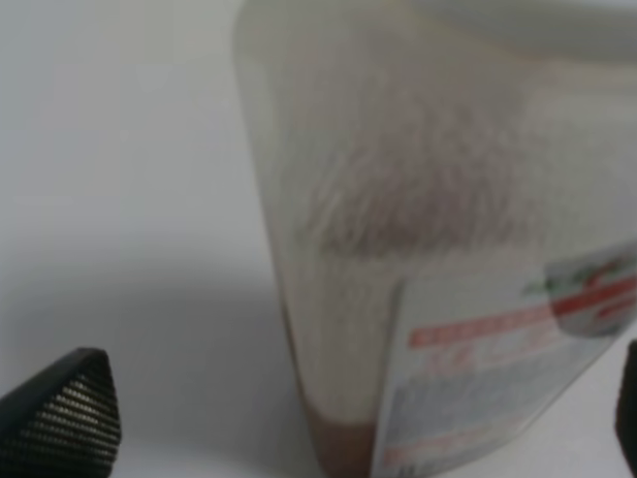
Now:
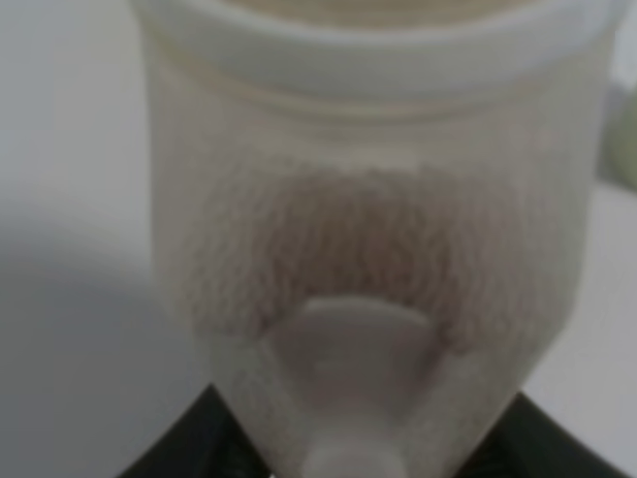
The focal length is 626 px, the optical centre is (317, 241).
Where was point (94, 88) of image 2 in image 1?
out of view
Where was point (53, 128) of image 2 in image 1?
out of view
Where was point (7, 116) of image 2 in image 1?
out of view
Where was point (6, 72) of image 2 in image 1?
out of view
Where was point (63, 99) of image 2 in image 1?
out of view
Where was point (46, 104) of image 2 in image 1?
out of view
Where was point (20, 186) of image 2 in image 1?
out of view
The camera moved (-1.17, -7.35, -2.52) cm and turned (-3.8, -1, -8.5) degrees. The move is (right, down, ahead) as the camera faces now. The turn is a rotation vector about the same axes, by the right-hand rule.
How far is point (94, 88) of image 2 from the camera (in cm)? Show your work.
Same point in image 1: out of view, so can't triangulate
Depth by eye: about 26.9 cm
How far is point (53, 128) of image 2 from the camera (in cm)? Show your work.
Same point in image 1: out of view, so can't triangulate
Depth by eye: about 25.6 cm
